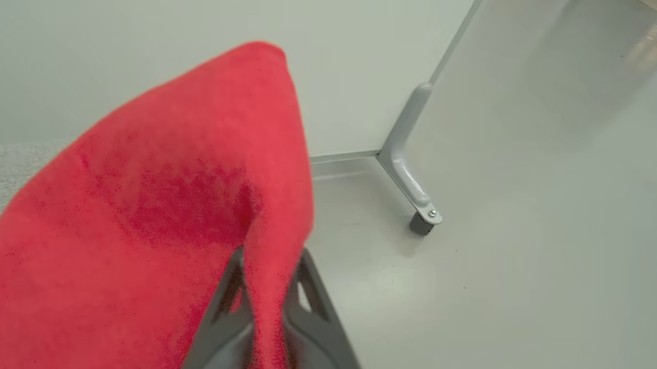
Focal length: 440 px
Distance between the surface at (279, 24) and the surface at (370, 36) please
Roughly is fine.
Roughly 17 centimeters.
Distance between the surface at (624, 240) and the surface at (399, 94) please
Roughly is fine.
Roughly 73 centimeters.
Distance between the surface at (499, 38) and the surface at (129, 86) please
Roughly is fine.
Roughly 167 centimeters.
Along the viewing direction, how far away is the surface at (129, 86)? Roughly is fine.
Close to 59 centimeters.
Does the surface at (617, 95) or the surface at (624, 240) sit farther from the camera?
Farther: the surface at (617, 95)
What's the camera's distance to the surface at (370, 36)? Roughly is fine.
Around 75 centimeters.
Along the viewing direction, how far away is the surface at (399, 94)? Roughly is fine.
90 centimeters.
